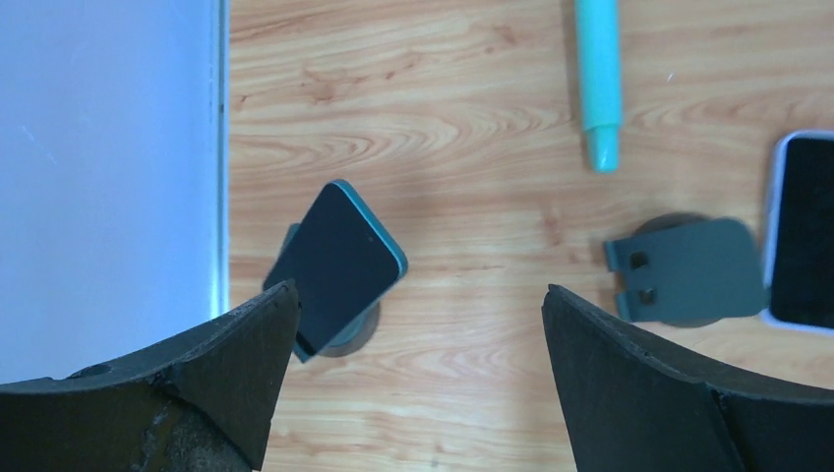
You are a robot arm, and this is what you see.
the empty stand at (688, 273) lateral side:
right
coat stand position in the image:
not visible
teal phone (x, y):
(339, 264)
